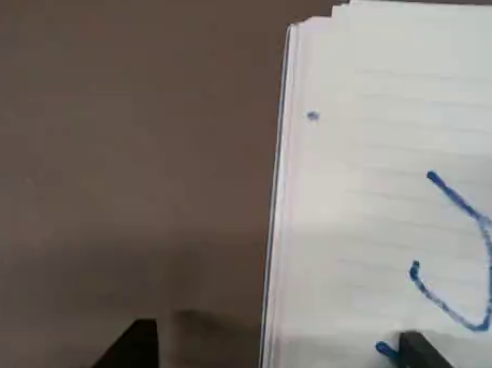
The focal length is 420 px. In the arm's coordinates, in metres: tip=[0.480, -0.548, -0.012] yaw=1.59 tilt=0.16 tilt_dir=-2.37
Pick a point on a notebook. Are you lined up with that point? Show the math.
Notebook: at (459, 202)
Spot straight below the gripper: (282, 327)
Offset right in the image ≈ 0.060 m
Offset up in the image ≈ 0.048 m
Image right, in the arm's axes = (cos(yaw), sin(yaw)) = (cos(1.59), sin(1.59)) = (-0.019, 1.000)
Image up, in the arm's axes = (-sin(yaw), cos(yaw)) = (-1.000, -0.019)
Move = offset right × image right + offset up × image up = 0.060 × (-0.019, 1.000) + 0.048 × (-1.000, -0.019) = (-0.049, 0.059) m
Target = tip + move = (0.480, -0.548) + (-0.049, 0.059) = (0.431, -0.489) m
Length of the move = √((-0.049)² + 0.059²) = 0.077 m
Lined up (within 0.02 m)? 0.077 ≥ 0.02, so no
